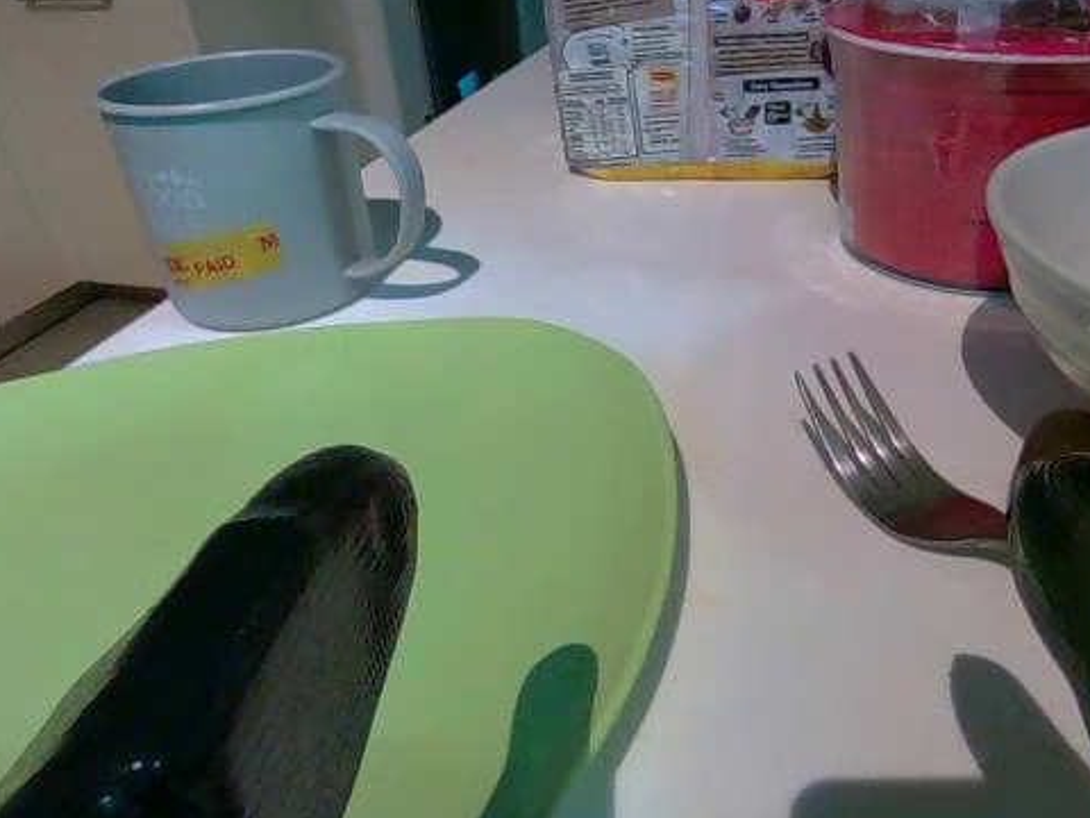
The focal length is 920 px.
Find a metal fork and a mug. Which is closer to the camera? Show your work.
Metal fork: at (857, 435), depth ~ 23.8 cm
Mug: at (230, 142), depth ~ 28.0 cm
Depths: 23.8 < 28.0
Answer: metal fork
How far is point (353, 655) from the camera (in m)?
0.084
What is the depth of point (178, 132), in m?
0.277
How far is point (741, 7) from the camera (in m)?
0.378
